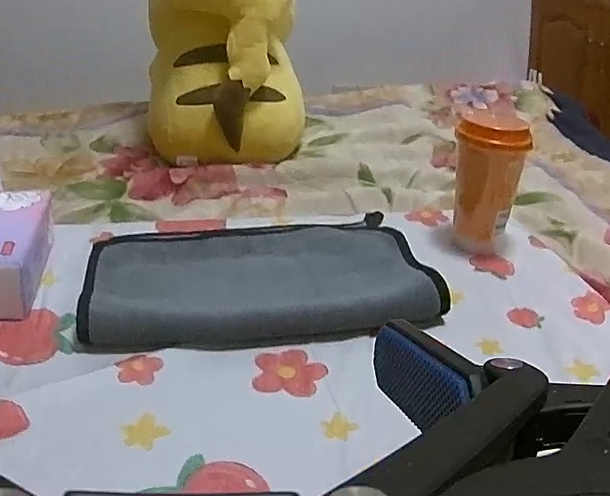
* **farther target (the surface at (151,367), the surface at (581,90)):** the surface at (581,90)
* **the surface at (581,90)–the surface at (121,320) distance:** 1817 millimetres
* **the surface at (448,378) observed depth:** 114 millimetres
* **viewer distance to the surface at (121,320):** 439 millimetres
* **closest between the surface at (67,76) and the surface at (428,285):** the surface at (428,285)
* **the surface at (75,78) range from camera:** 1707 millimetres
